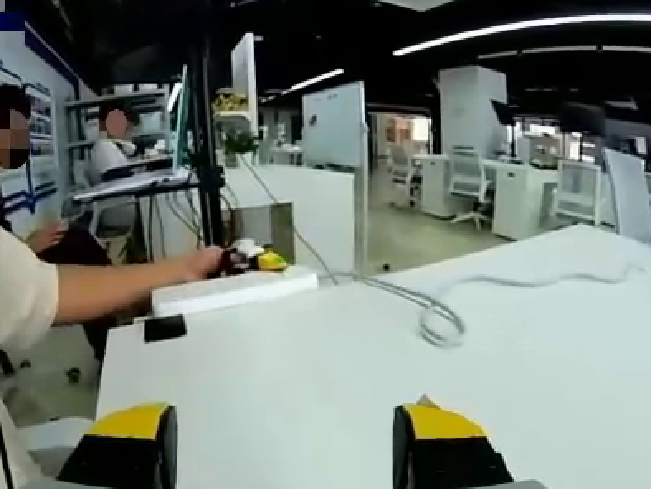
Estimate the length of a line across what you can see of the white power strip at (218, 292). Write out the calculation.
Actual size: about 21.9 cm
Edges: (153, 305), (315, 275)
Size in the image = sqrt((315 - 153)^2 + (305 - 275)^2) = 165 px
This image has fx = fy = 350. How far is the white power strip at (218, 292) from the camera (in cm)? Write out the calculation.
Depth = focal length * actual size / size in the image = 350 * 21.9 / 165 = 46.5 cm
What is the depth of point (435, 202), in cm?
393.0
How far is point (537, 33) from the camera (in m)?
3.19
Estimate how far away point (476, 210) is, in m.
3.60
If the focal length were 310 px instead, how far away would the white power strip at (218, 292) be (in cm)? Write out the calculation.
Depth = focal length * actual size / size in the image = 310 * 21.9 / 165 = 41.1 cm
